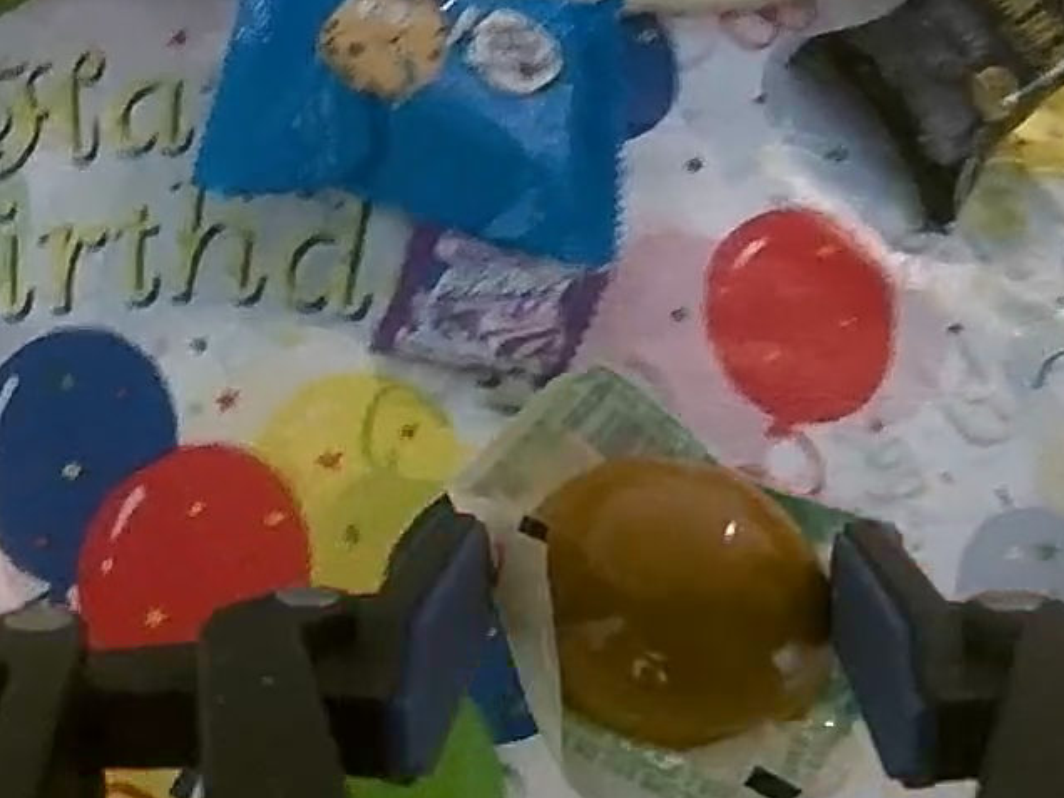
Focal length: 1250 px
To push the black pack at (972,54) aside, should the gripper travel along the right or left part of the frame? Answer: right
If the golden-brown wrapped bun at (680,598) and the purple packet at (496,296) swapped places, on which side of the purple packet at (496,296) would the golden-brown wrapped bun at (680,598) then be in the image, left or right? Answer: left
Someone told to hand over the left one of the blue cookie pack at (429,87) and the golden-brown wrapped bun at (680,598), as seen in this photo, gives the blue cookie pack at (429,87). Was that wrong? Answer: no
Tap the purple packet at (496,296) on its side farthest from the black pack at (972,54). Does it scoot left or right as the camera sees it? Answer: right
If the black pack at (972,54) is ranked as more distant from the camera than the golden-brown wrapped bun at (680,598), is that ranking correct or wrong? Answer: correct
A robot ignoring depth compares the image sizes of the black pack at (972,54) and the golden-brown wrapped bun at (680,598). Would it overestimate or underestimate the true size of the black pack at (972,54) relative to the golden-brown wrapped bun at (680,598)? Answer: underestimate
